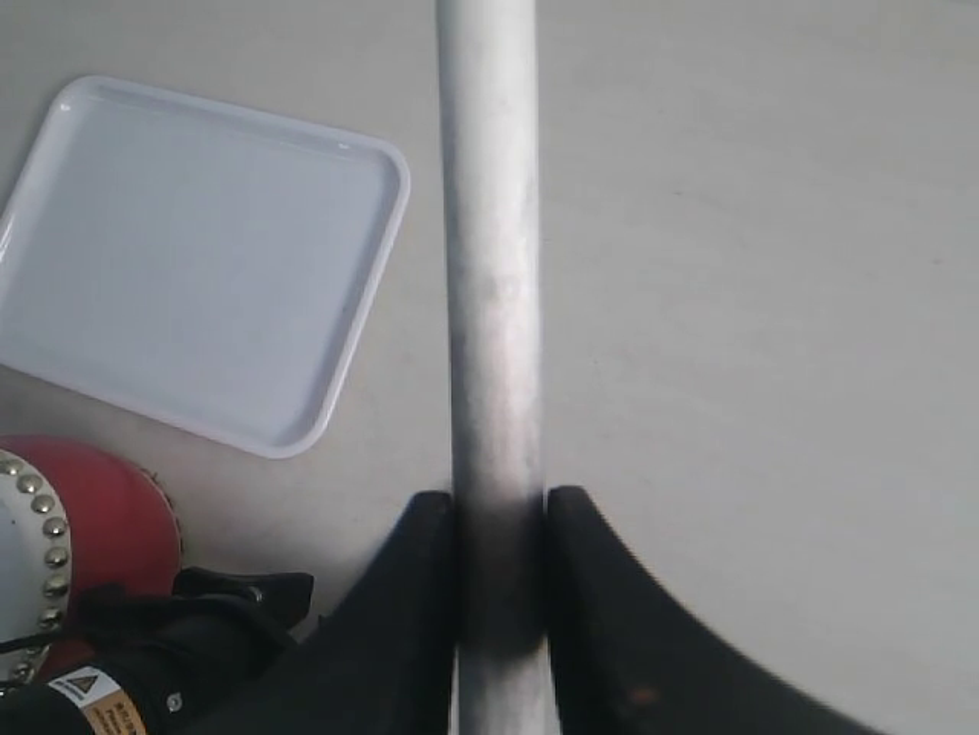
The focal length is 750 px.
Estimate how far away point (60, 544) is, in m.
0.349
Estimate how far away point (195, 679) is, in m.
0.275
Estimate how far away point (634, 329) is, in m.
0.406
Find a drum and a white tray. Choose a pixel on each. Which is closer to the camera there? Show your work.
Drum: pixel (86, 524), depth ≈ 36.6 cm
White tray: pixel (195, 245), depth ≈ 47.1 cm
Compare the depths: 36.6 < 47.1
Closer to the camera: drum
